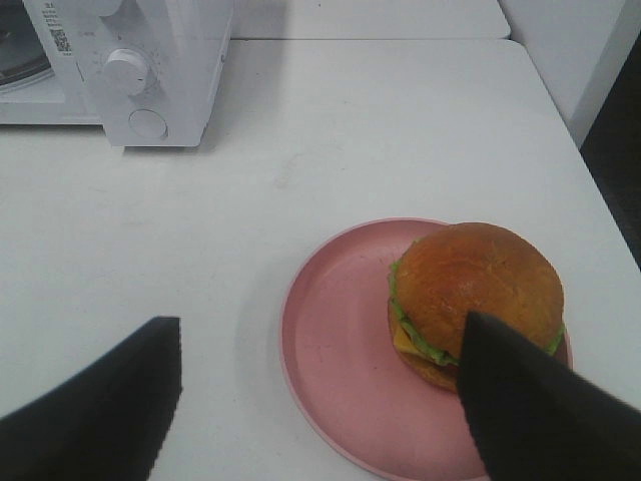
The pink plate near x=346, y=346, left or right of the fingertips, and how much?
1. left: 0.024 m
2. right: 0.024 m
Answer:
2
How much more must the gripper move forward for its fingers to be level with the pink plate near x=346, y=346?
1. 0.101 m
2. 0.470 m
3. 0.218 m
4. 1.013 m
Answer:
3
